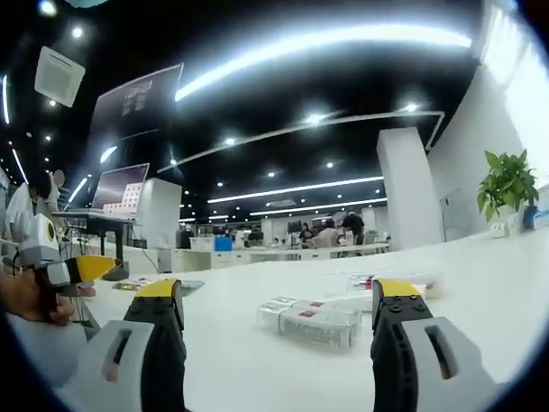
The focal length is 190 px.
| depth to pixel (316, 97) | 2.28 m |
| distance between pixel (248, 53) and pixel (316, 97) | 1.19 m |
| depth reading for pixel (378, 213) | 4.62 m |
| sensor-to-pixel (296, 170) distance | 4.46 m |
